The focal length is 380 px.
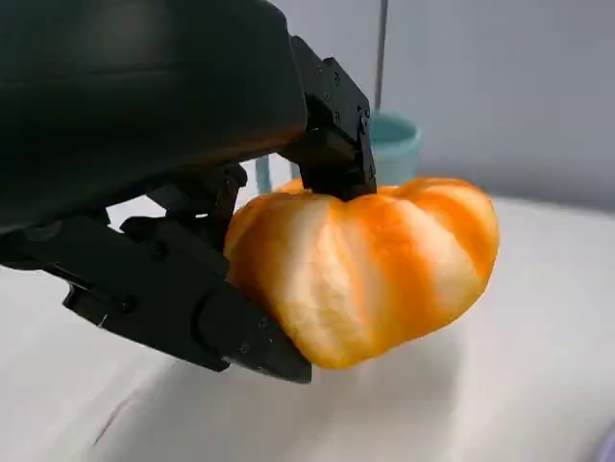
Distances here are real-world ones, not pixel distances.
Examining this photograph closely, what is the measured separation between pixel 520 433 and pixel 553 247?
172 millimetres

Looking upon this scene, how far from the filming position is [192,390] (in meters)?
0.191

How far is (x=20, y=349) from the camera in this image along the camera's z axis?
0.218 m

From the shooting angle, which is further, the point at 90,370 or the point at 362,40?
the point at 362,40

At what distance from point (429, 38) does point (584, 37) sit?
123mm

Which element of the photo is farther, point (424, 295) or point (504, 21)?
point (504, 21)

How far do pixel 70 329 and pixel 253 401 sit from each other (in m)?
0.130

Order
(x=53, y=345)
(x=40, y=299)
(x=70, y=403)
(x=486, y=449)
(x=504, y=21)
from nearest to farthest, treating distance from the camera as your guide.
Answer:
(x=486, y=449), (x=70, y=403), (x=53, y=345), (x=40, y=299), (x=504, y=21)

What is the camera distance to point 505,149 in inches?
14.58

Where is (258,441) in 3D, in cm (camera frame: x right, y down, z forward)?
(-2.4, 9.4, 16.8)

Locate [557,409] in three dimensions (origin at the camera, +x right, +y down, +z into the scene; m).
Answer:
(0.116, 0.084, 0.178)

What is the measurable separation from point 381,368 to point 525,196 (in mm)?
283

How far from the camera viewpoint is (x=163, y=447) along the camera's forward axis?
0.550 feet

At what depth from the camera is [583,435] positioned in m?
0.167

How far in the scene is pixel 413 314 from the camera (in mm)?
108

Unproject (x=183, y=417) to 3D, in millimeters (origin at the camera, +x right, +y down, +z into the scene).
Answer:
(-62, 88, 179)

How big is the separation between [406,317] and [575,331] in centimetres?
17.0

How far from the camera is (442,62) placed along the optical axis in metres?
0.355

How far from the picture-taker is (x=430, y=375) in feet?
0.640

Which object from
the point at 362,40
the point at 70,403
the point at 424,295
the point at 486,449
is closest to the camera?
the point at 424,295

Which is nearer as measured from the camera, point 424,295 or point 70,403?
point 424,295

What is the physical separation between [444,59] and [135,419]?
371 mm

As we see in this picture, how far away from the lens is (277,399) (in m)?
0.185
